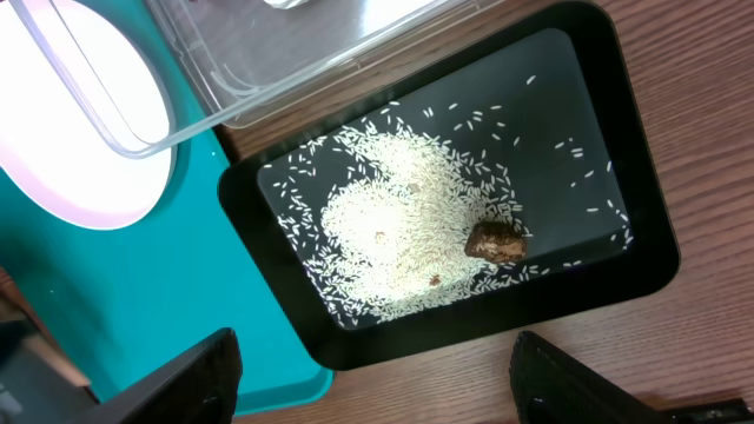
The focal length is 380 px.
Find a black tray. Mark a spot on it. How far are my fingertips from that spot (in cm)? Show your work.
Where the fingertips would meet: pixel (373, 350), depth ≈ 9.5 cm
Black tray: pixel (574, 105), depth ≈ 24.7 cm
Forward = object depth - fingertip depth = 24.7 - 9.5 = 15.2 cm
Right of the fingertips ≈ 13.0 cm
Down from the fingertips ≈ -10.3 cm
Total distance = √(forward² + right² + down²) = √(15.2² + 13.0² + (-10.3)²) = 22.5 cm
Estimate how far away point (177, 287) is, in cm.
37.2
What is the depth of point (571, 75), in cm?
24.1
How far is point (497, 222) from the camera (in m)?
0.282
